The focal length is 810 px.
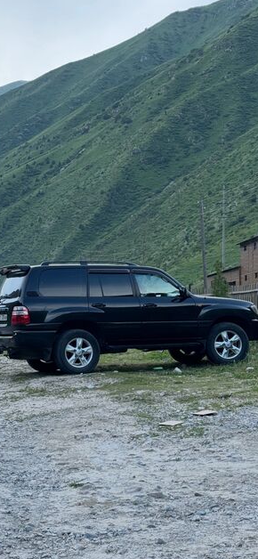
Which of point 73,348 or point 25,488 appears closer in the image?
point 25,488

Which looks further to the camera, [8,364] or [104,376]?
[8,364]

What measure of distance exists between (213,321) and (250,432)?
6.15m

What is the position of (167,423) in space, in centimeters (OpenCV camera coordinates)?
(45, 167, 949)

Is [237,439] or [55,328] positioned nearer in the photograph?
[237,439]

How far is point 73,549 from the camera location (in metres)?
5.28

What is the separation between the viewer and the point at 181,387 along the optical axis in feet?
40.2

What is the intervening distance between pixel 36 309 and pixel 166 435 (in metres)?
5.63

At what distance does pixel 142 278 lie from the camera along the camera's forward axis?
1507cm

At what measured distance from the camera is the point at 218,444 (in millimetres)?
8340

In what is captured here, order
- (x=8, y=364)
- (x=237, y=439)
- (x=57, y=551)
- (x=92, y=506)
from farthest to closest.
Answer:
(x=8, y=364), (x=237, y=439), (x=92, y=506), (x=57, y=551)

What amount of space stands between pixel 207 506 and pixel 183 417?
12.0 feet

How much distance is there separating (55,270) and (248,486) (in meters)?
8.47

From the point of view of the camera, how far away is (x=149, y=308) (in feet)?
48.4

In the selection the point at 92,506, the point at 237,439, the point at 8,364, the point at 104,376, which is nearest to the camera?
the point at 92,506

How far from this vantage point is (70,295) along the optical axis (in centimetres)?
1450

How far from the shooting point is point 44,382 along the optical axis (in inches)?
547

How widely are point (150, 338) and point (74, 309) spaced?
1.53 meters

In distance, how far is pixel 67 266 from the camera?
577 inches

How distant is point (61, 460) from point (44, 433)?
1738 mm

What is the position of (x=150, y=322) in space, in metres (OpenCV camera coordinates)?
(0.39, 0.78, 14.71)

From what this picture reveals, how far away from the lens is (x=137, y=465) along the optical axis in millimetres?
7663

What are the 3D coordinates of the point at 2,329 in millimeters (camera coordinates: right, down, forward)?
(-2257, 896, 14512)
